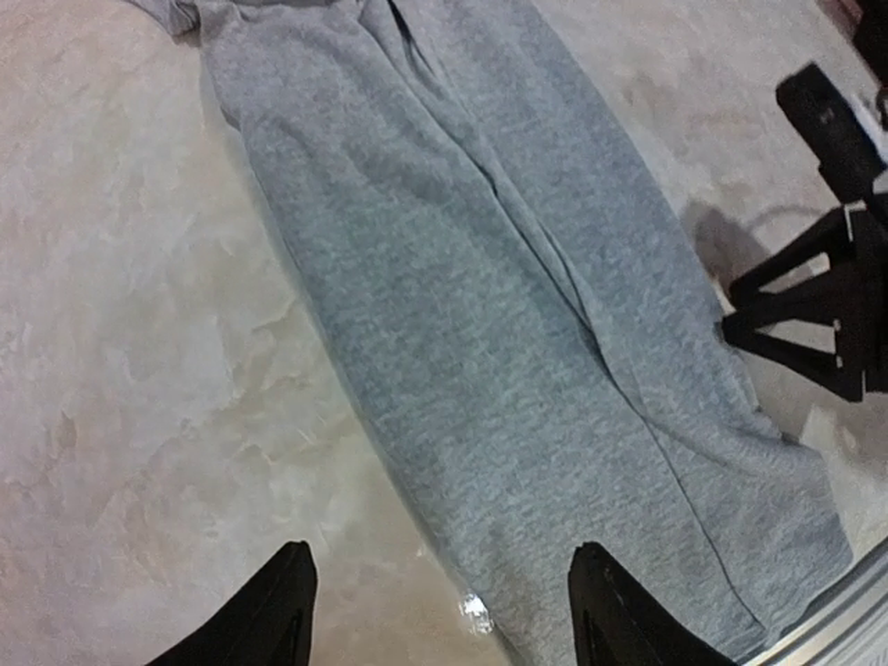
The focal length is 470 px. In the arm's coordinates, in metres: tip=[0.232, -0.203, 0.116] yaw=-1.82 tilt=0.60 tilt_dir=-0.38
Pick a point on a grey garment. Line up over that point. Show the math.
Grey garment: pixel (516, 305)
Where the gripper would land: (418, 484)
Gap right in the image: about 0.045 m
Gap up in the image: about 0.082 m
Image right, in the arm's axes = (cos(yaw), sin(yaw)) = (cos(-1.82), sin(-1.82)) = (-0.247, -0.969)
Image up, in the arm's axes = (-sin(yaw), cos(yaw)) = (0.969, -0.247)
Move = gap right * image right + gap up * image up = 0.045 * (-0.247, -0.969) + 0.082 * (0.969, -0.247) = (0.068, -0.064) m
New position = tip + move = (0.232, -0.203) + (0.068, -0.064) = (0.300, -0.267) m
Distance to move = sqrt(0.068^2 + (-0.064)^2) = 0.093 m
Lined up to begin with (within 0.02 m)? 0.093 >= 0.02, so no
